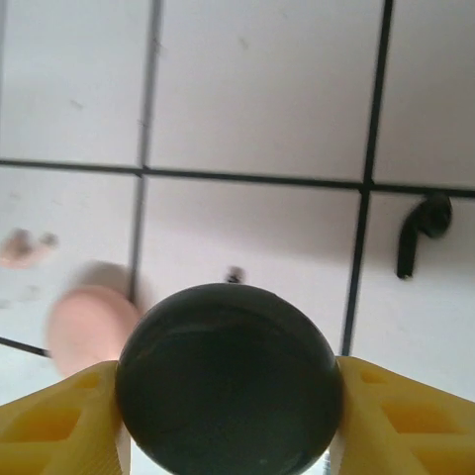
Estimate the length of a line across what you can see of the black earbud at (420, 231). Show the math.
Physical size ≈ 2.9 cm
Edges: (396, 262), (448, 197)
Size in the image = sqrt((448 - 396)^2 + (262 - 197)^2) = 83 px
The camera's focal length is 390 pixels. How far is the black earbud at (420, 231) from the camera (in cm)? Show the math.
Depth = focal length * physical size / size in the image = 390 * 2.9 / 83 = 13.6 cm
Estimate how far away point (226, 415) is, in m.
0.074
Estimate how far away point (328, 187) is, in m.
0.155
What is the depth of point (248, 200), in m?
0.167
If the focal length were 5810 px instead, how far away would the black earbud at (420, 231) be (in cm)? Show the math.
Depth = focal length * physical size / size in the image = 5810 * 2.9 / 83 = 203.0 cm
